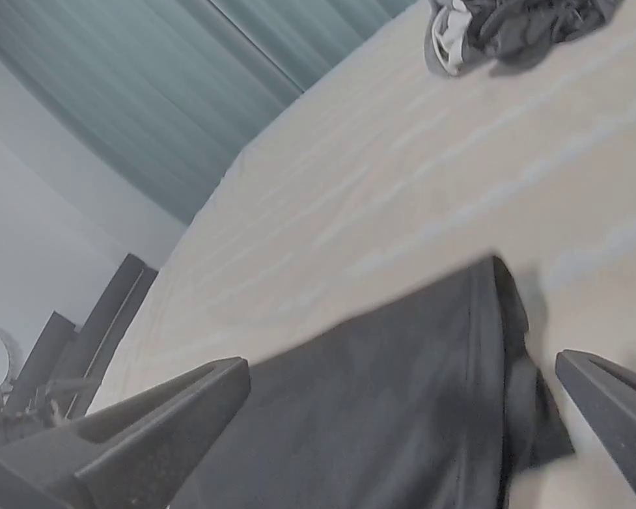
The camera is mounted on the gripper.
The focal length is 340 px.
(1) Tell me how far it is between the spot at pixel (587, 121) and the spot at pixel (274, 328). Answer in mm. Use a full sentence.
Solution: Between the spot at pixel (587, 121) and the spot at pixel (274, 328), the distance is 315 millimeters.
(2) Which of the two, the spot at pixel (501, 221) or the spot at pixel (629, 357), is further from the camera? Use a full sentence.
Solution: Checking the spot at pixel (501, 221) against the spot at pixel (629, 357), the farther from the camera turns out to be the spot at pixel (501, 221).
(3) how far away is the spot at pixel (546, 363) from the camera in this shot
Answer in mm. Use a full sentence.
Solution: The camera depth at the spot at pixel (546, 363) is 124 millimeters.
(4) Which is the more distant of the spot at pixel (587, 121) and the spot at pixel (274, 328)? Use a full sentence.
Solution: When the spot at pixel (587, 121) and the spot at pixel (274, 328) are compared by camera distance, the farther is the spot at pixel (274, 328).
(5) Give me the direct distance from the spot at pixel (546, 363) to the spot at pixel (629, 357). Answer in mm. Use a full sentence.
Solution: A string stretched from the spot at pixel (546, 363) to the spot at pixel (629, 357) would measure 35 millimeters.
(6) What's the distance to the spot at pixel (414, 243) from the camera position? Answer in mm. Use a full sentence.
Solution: The camera sees the spot at pixel (414, 243) at a depth of 240 millimeters.
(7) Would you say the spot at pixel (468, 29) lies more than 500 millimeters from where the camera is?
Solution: No.
